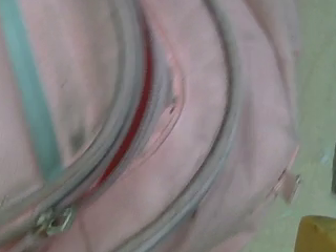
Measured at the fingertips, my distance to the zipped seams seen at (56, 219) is six centimetres.
